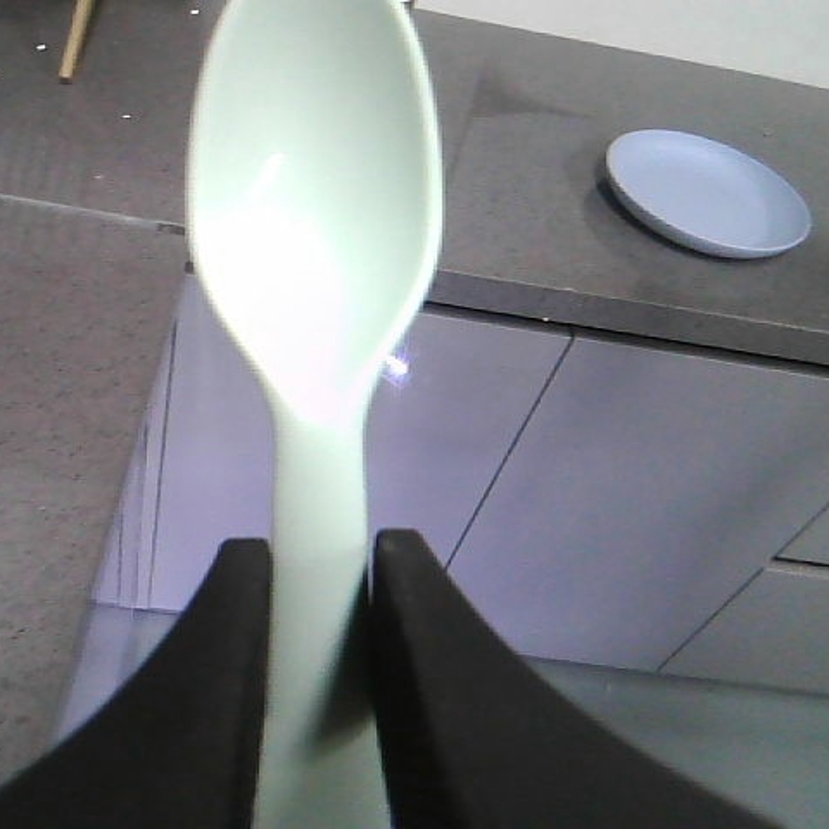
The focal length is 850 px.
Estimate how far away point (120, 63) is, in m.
0.96
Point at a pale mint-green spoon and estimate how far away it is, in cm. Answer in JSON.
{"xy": [318, 227], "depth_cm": 15.3}
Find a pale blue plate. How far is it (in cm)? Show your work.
Position in the image: (708, 189)
Endpoints: (606, 163), (810, 231)
Apparent size = sqrt((810 - 606)**2 + (231 - 163)**2) = 215 px
True size ~ 22.7 cm
Distance = focal length * true size / apparent size = 850 * 22.7 / 215 = 89.7 cm
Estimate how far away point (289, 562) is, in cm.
12.2
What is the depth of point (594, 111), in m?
1.08
